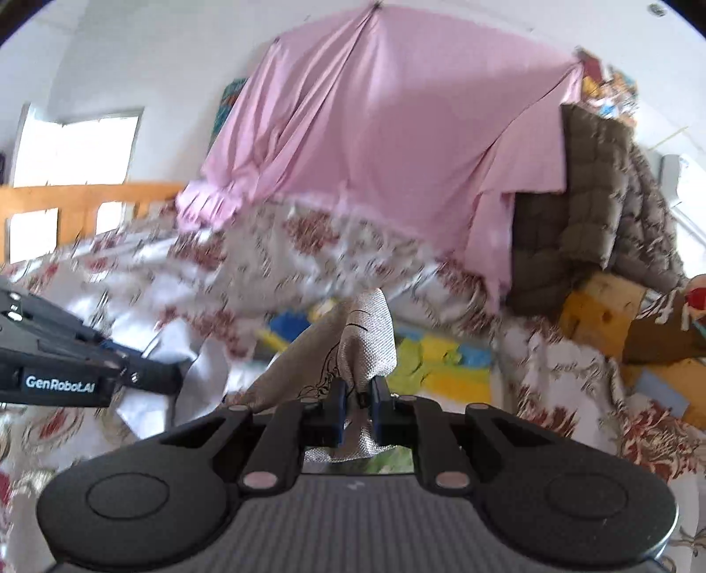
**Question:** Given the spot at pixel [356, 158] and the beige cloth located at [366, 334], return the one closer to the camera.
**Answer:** The beige cloth located at [366, 334].

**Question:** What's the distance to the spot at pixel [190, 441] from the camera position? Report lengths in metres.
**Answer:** Approximately 0.070m.

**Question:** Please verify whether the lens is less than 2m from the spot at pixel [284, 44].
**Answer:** Yes.

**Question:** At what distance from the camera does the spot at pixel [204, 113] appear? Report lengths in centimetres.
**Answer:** Approximately 113.1cm.

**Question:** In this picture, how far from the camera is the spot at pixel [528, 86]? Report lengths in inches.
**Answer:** Approximately 36.6in.

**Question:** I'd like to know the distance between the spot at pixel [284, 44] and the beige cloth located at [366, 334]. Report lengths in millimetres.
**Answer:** Approximately 1419mm.

